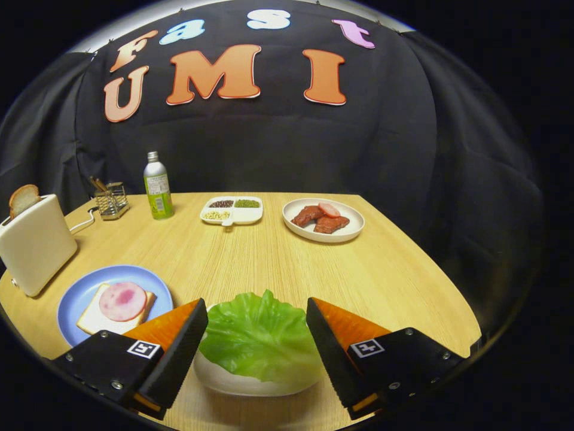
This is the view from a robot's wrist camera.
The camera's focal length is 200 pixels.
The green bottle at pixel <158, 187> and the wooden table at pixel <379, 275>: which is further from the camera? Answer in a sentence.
Between the green bottle at pixel <158, 187> and the wooden table at pixel <379, 275>, the object deeper in the scene is the green bottle.
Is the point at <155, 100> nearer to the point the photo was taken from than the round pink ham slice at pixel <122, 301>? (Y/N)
N
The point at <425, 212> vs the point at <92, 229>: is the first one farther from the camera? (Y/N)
Y
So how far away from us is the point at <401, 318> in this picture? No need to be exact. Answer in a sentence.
The point at <401, 318> has a depth from the camera of 217 millimetres.
